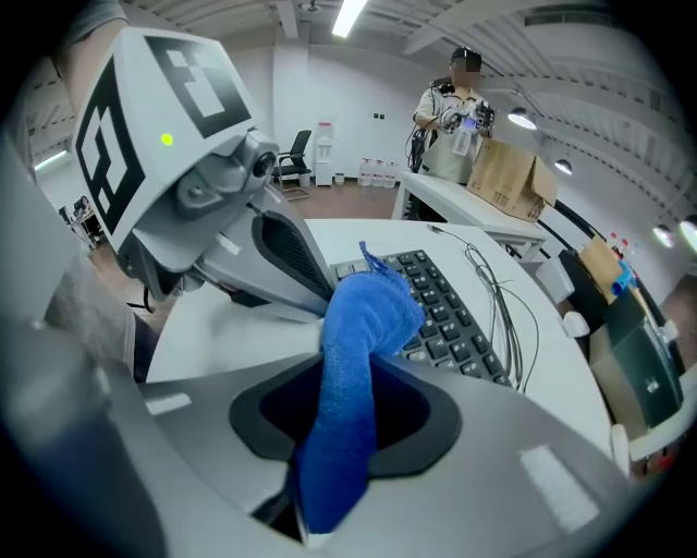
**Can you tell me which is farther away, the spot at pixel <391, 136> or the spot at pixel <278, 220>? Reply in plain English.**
When the spot at pixel <391, 136> and the spot at pixel <278, 220> are compared by camera distance, the farther is the spot at pixel <391, 136>.

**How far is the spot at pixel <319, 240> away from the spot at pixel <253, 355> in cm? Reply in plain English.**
The 3D distance between the spot at pixel <319, 240> and the spot at pixel <253, 355> comes to 18.5 centimetres.

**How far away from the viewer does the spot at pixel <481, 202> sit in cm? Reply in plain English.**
The range from the camera to the spot at pixel <481, 202> is 61.2 centimetres.

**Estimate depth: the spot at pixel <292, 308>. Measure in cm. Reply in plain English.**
The spot at pixel <292, 308> appears at a camera distance of 10.3 centimetres.

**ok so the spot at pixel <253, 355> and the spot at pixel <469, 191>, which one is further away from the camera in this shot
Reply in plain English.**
Ranking the spot at pixel <253, 355> and the spot at pixel <469, 191> by depth, the farther comes out as the spot at pixel <469, 191>.

